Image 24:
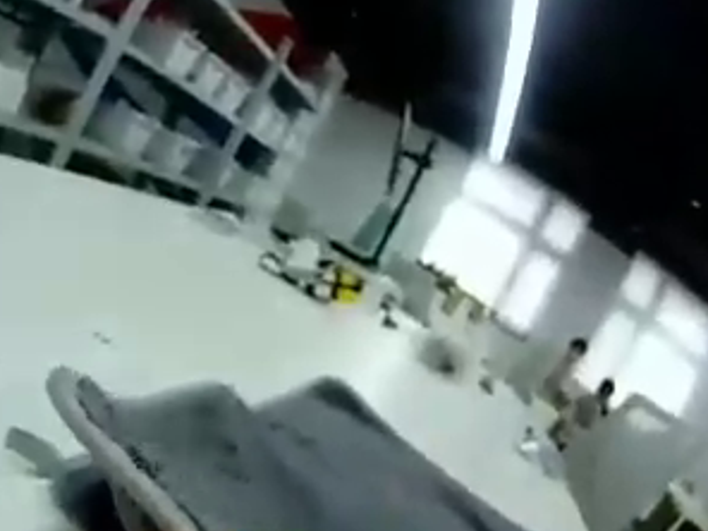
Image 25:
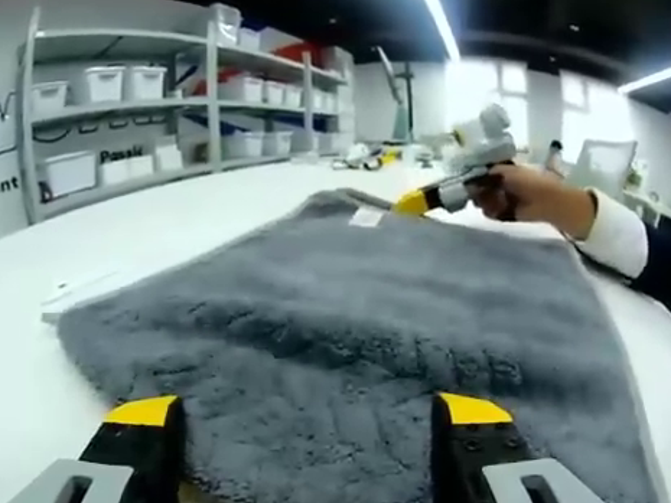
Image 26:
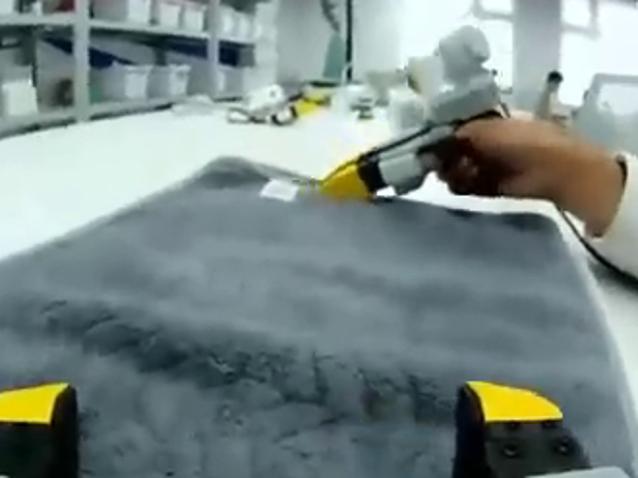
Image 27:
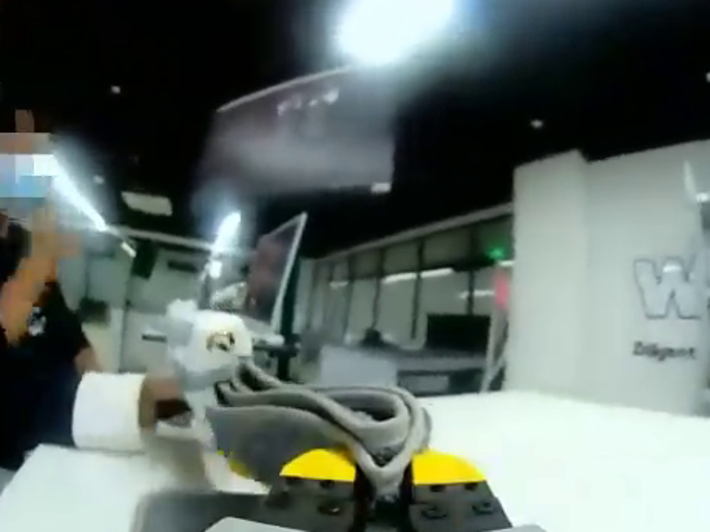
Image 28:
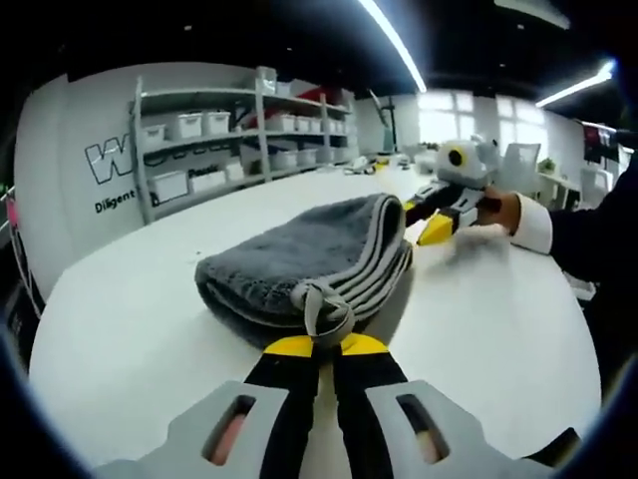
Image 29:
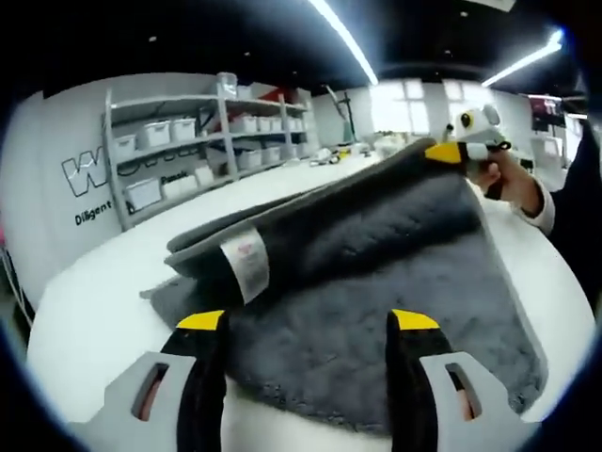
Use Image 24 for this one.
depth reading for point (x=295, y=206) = 5.45 m.
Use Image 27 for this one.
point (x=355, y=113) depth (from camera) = 0.65 m.
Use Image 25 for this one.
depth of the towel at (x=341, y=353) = 0.14 m.
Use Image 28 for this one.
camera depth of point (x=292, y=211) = 0.53 m.
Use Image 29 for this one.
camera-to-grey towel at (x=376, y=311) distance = 0.13 m.
